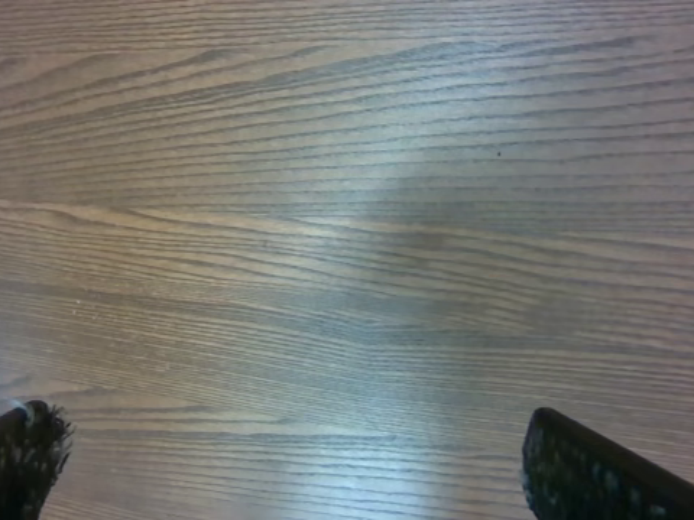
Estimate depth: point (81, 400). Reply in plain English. Relative to the camera, point (81, 400) sits at a depth of 40.6cm.
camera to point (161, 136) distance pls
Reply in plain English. Point (161, 136) is at a depth of 34.8cm.
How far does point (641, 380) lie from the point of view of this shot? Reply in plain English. Looking through the camera, point (641, 380) is about 32.9cm away.
